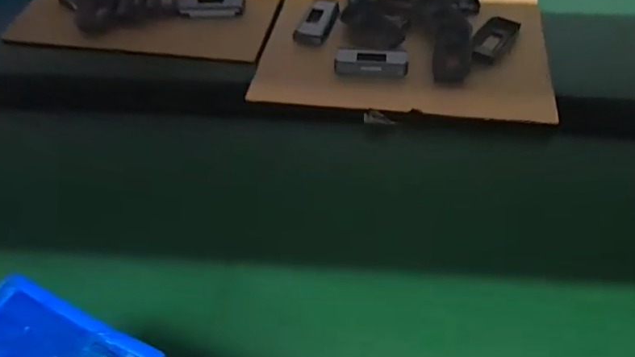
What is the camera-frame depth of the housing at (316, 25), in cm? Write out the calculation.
Edges: (330, 0), (304, 45)
Physical span parallel to the image plane: about 5.9 cm
Span in pixels = sqrt((330 - 304)^2 + (45 - 0)^2) = 52 px
Focal length: about 450 px
Distance = focal length * physical span / span in pixels = 450 * 5.9 / 52 = 51.1 cm
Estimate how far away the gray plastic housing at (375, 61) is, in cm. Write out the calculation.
Edges: (333, 62), (408, 64)
Physical span parallel to the image plane: about 7.7 cm
Span in pixels = sqrt((408 - 333)^2 + (64 - 62)^2) = 75 px
Distance = focal length * physical span / span in pixels = 450 * 7.7 / 75 = 46.2 cm
